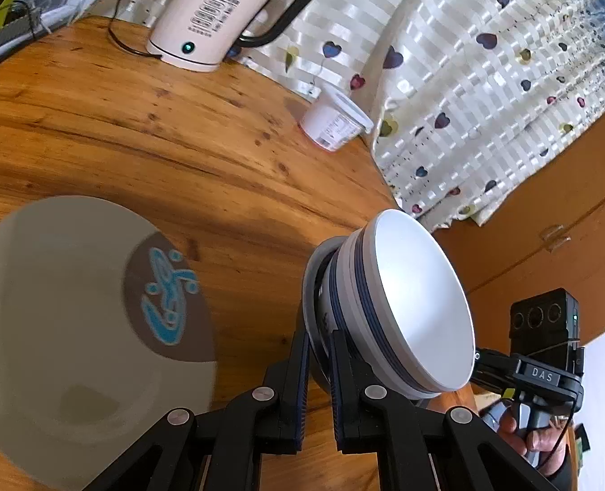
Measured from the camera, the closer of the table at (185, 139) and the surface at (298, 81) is the table at (185, 139).
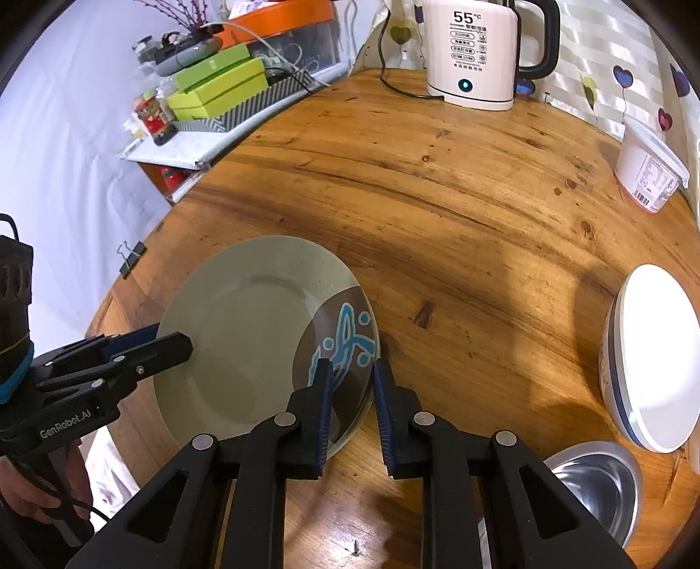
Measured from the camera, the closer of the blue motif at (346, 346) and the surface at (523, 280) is the blue motif at (346, 346).
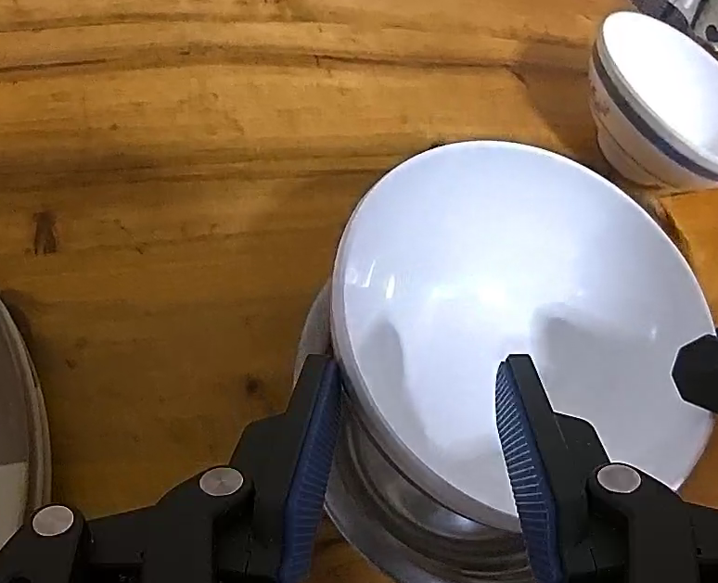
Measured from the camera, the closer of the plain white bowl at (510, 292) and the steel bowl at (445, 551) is the steel bowl.
